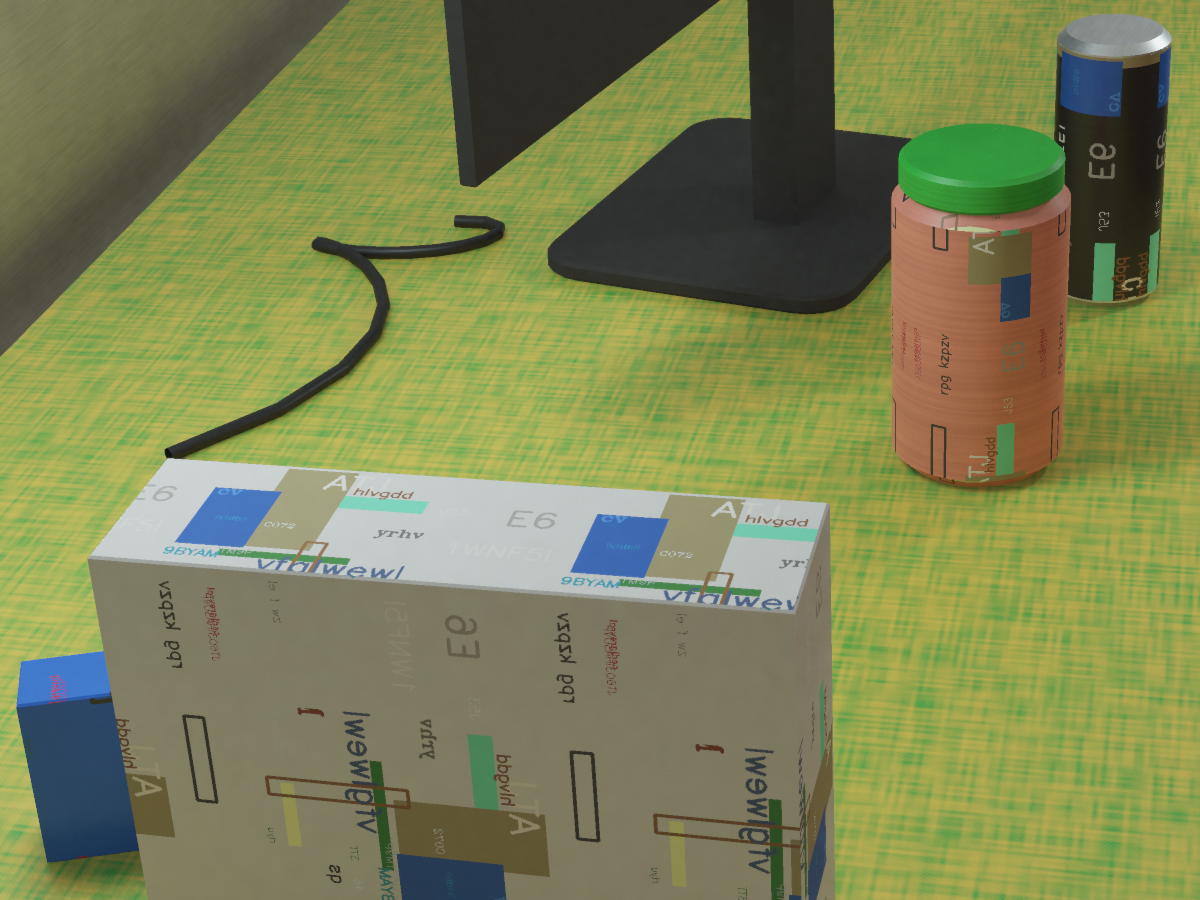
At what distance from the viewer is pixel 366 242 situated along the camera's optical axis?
1342mm

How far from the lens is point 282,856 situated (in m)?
0.779

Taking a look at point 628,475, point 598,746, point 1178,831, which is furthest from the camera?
point 628,475

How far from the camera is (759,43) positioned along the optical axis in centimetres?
126.6

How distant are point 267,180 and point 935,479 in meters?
0.515

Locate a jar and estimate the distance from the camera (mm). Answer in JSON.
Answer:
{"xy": [979, 303], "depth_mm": 1023}

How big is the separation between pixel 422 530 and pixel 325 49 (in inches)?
36.90

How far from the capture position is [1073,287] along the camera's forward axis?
1.219 m

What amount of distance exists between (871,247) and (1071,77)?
150 millimetres

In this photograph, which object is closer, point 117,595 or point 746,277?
point 117,595

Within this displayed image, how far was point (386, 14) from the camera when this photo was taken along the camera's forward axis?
66.27 inches

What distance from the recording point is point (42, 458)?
1142 millimetres

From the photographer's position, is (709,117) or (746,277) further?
(709,117)

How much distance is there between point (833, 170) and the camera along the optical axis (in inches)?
52.73

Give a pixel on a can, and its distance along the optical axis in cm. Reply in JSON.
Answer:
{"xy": [1113, 153], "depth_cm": 117.8}

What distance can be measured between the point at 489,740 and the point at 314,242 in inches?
25.07

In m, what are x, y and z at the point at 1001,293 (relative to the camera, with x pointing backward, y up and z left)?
(-1.021, 0.064, -0.164)

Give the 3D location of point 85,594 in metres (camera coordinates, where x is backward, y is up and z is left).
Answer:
(-1.033, -0.060, 0.213)

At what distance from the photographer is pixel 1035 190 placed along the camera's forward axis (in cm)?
100.8
